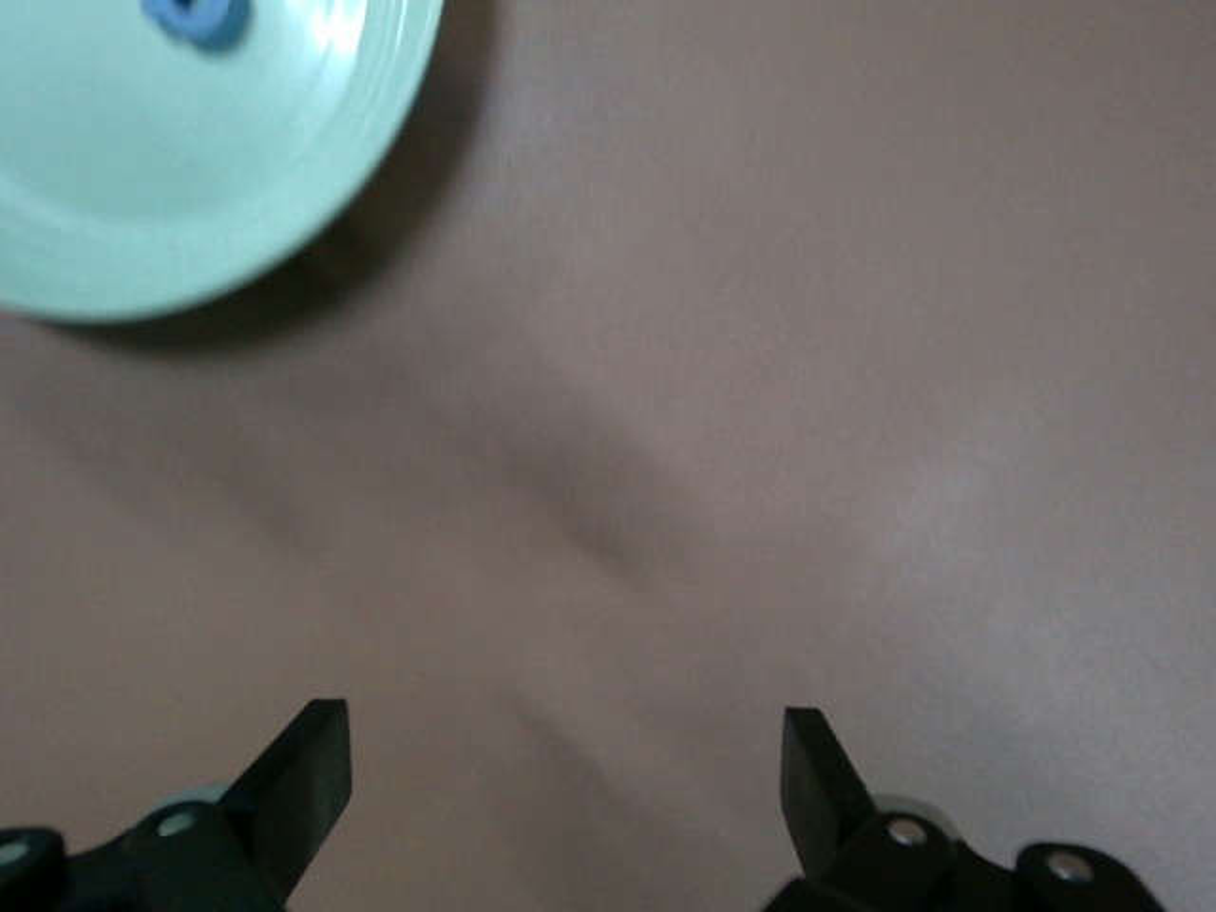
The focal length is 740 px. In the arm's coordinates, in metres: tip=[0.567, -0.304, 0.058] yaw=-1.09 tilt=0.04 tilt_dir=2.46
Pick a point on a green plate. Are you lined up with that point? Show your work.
Green plate: at (171, 166)
Where the gripper would land: (589, 643)
Error right in the picture: about -0.116 m
Error up in the picture: about 0.145 m
Picture right, in the arm's axes = (cos(yaw), sin(yaw)) = (cos(-1.09), sin(-1.09)) = (0.462, -0.887)
Picture up, in the arm's axes = (-sin(yaw), cos(yaw)) = (0.887, 0.462)
Move = error right * picture right + error up * picture up = -0.116 * (0.462, -0.887) + 0.145 * (0.887, 0.462) = (0.075, 0.170) m
New position = tip + move = (0.567, -0.304) + (0.075, 0.170) = (0.642, -0.134) m
Distance to move = sqrt(0.075^2 + 0.170^2) = 0.186 m
Lined up (within 0.02 m)? 0.186 >= 0.02, so no
